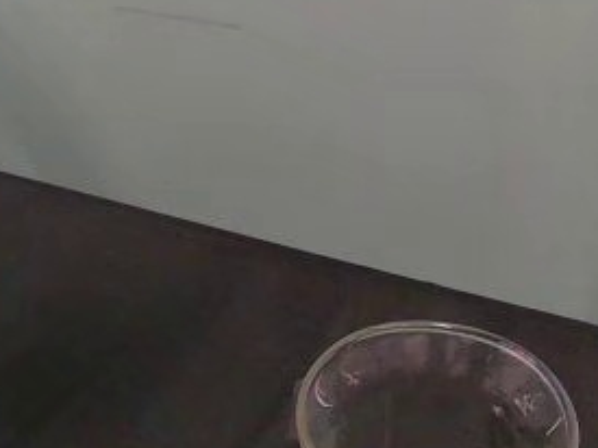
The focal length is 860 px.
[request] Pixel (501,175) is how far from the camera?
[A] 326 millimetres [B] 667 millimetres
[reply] B
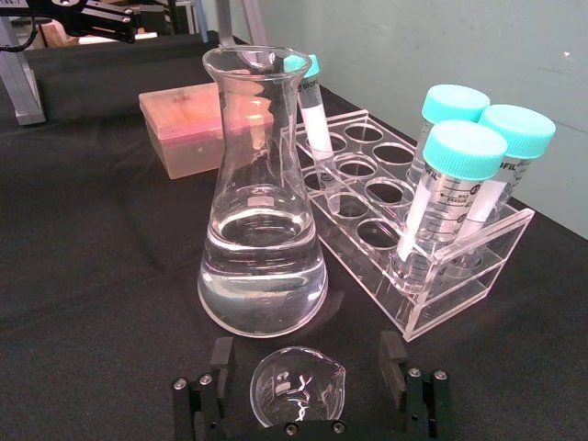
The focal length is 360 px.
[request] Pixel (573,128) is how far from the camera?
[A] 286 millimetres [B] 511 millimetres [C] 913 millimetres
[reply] B
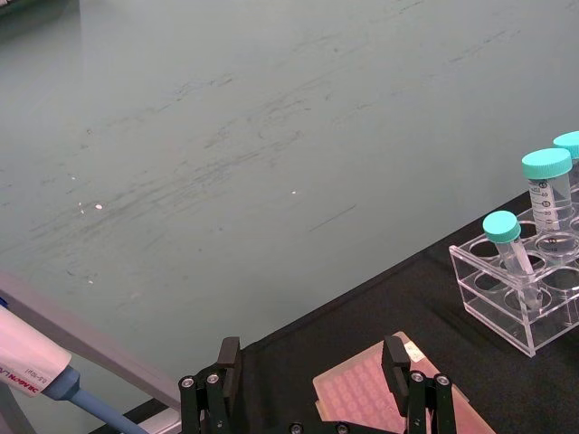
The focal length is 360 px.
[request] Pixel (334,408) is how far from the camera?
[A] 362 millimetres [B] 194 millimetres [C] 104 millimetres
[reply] A
